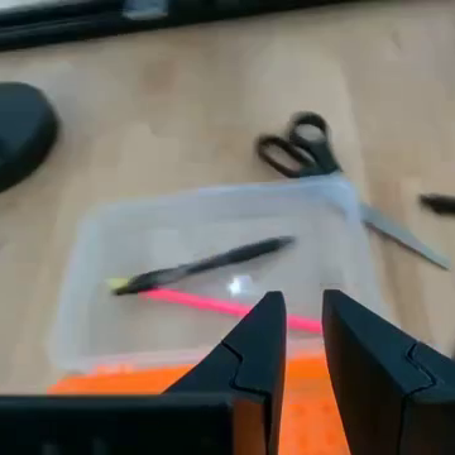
Suppose a toy car drives from the tray seen at (109, 254) straight to the photo's left side. Does it have to cross the middle of the photo?
No
Was the camera aimed too far left to have the tray seen at (109, 254) centred?
No
